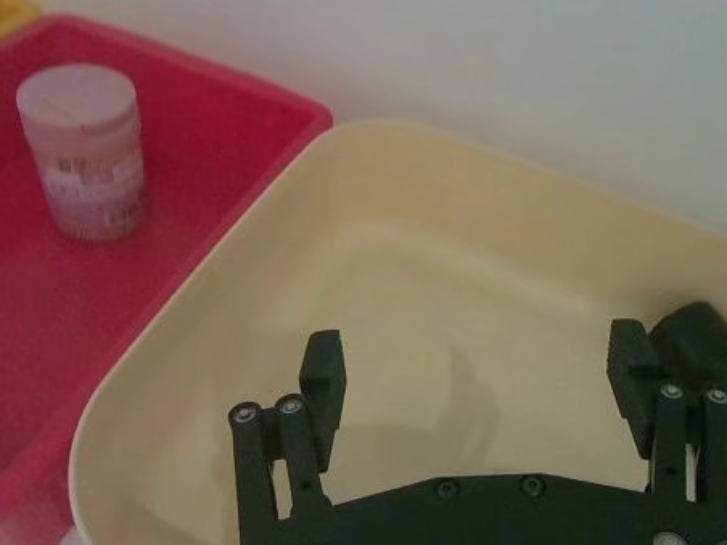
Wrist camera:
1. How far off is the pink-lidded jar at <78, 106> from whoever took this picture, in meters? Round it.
Roughly 0.28 meters.
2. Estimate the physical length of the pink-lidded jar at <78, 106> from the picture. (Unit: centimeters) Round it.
Roughly 9 centimeters.
